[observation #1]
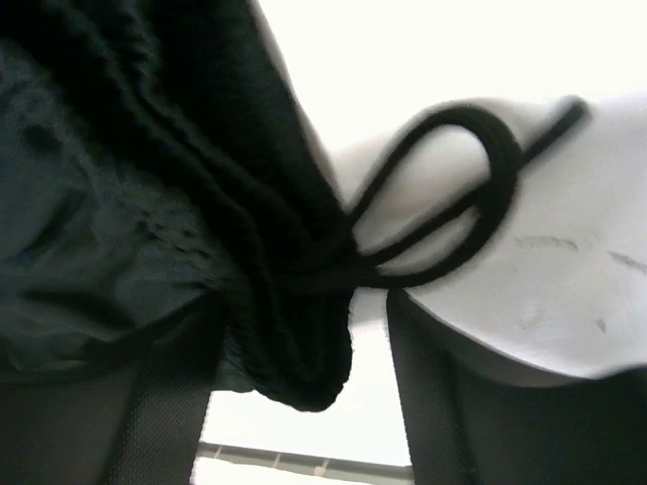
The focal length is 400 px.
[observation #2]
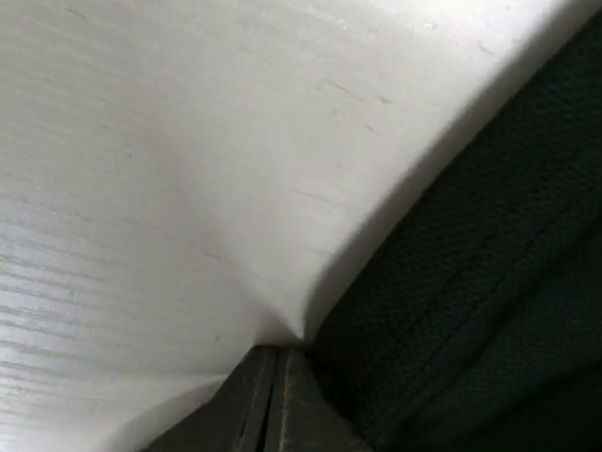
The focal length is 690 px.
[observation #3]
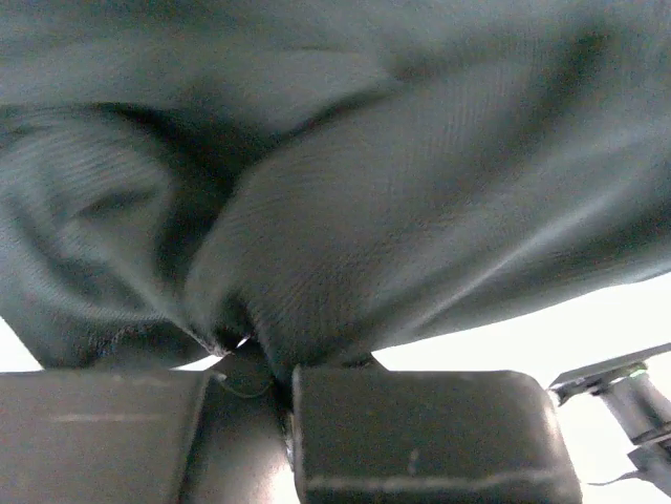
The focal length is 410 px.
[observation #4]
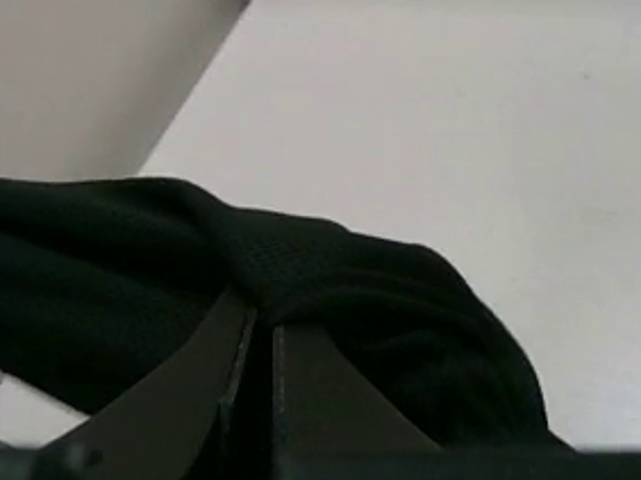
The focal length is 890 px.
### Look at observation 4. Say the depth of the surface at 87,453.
73 mm

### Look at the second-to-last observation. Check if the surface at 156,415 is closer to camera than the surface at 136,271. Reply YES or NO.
YES

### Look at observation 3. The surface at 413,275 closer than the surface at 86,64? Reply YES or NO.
NO

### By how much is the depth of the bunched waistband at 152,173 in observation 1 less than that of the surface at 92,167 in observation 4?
988 mm

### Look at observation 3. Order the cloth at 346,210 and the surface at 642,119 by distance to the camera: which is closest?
The cloth at 346,210

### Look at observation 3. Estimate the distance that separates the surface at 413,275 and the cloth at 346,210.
30 mm

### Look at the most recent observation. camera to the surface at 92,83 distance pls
1083 mm

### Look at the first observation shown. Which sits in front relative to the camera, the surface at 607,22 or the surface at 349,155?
The surface at 607,22

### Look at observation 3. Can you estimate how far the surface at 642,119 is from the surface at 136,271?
176 mm

